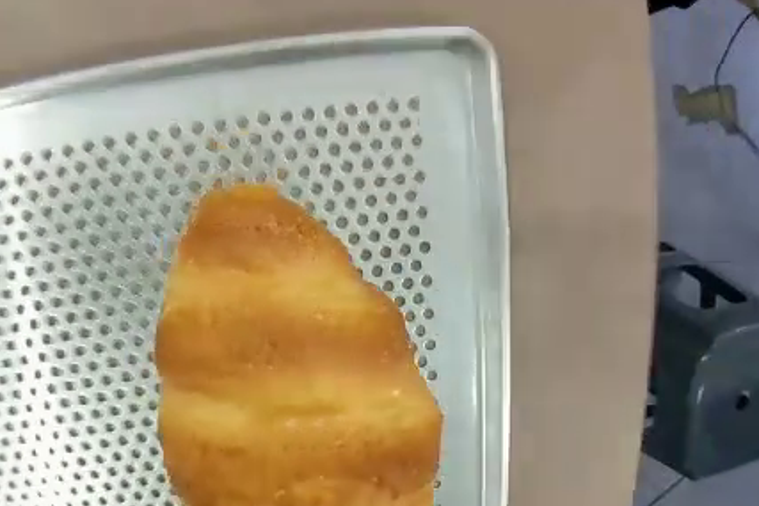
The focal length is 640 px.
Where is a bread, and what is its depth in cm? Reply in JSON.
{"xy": [299, 416], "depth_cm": 10.1}
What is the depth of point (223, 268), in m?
0.106
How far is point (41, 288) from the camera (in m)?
0.239
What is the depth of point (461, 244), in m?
0.253
